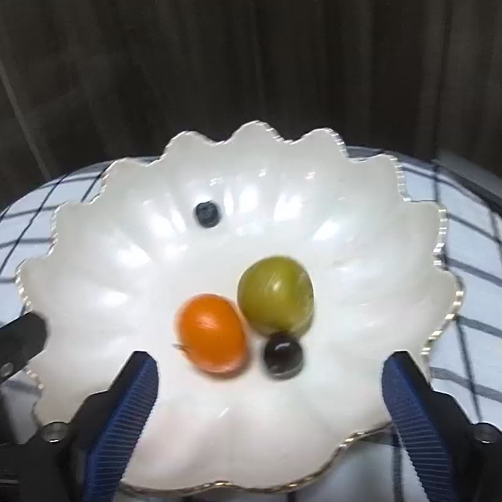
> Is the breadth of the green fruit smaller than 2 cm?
No.
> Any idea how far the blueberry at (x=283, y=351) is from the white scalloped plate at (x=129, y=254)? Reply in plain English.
The 3D distance between the blueberry at (x=283, y=351) and the white scalloped plate at (x=129, y=254) comes to 16.3 cm.
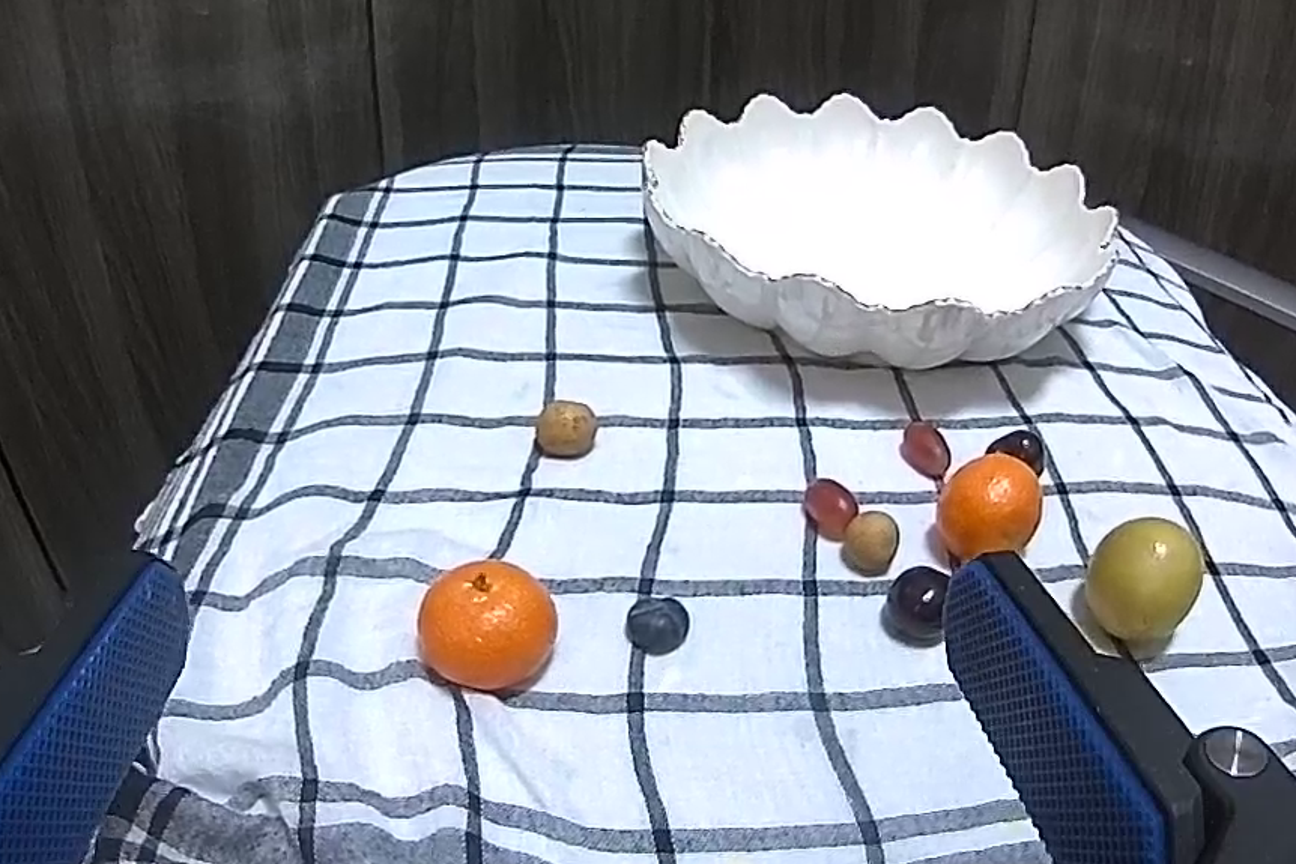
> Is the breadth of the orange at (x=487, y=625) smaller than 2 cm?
No.
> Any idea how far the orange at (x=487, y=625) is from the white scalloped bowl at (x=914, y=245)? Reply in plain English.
The 3D distance between the orange at (x=487, y=625) and the white scalloped bowl at (x=914, y=245) comes to 41.2 cm.
